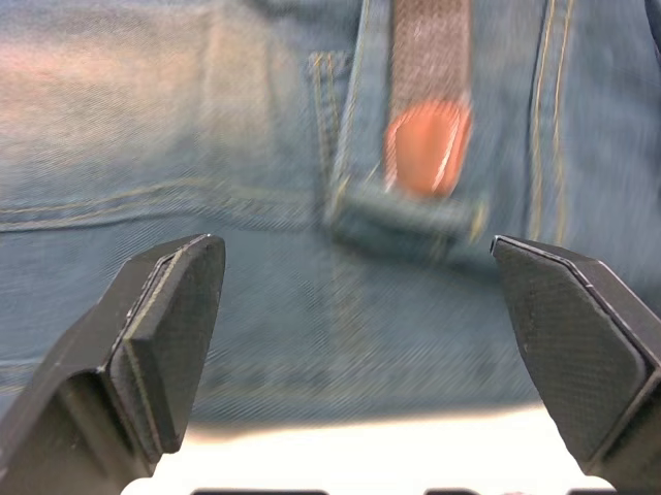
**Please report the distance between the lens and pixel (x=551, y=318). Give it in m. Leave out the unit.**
0.077

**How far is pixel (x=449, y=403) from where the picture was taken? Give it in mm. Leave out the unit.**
133

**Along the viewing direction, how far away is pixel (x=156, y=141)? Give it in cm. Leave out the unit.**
17.6

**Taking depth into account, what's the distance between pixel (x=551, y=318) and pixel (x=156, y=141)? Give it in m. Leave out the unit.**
0.165

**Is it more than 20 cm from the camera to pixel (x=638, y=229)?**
no

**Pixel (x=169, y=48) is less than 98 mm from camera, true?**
no

